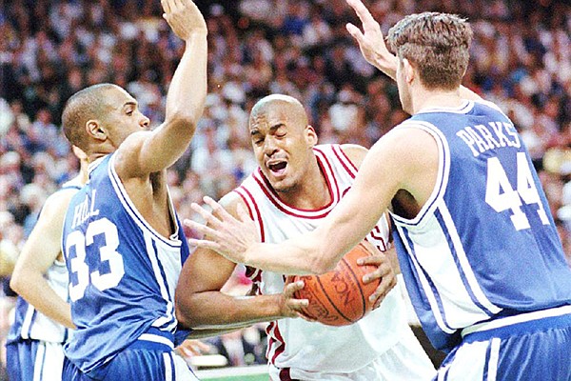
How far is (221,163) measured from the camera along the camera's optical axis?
81.5 feet

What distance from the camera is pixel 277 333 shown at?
9773 millimetres

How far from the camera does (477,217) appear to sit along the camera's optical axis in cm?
728

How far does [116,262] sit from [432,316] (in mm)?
1871

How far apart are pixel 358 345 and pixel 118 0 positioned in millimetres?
22996

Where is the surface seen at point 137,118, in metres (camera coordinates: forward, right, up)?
(9.90, -0.76, 0.37)

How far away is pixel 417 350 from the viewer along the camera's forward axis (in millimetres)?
9750

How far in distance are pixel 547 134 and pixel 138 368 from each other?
2037cm

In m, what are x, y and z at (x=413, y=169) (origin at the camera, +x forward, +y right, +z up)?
(7.32, 0.48, 0.08)

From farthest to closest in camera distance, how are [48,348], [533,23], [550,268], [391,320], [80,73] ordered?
[533,23] → [80,73] → [48,348] → [391,320] → [550,268]

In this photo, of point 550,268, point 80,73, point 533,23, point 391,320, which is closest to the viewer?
point 550,268

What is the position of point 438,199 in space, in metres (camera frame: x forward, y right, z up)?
(7.33, 0.58, -0.03)

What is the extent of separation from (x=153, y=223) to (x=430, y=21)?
189 centimetres

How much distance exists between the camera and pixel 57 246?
1132cm

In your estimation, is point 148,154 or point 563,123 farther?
point 563,123

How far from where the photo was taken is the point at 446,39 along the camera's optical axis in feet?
25.4

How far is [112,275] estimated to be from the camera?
8.86 metres

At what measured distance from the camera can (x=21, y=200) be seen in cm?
2223

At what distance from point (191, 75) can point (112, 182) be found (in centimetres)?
72

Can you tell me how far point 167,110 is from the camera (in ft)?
27.9

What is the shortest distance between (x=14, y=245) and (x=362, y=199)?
1144 cm

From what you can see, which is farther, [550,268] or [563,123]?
[563,123]

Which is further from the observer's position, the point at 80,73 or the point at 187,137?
the point at 80,73
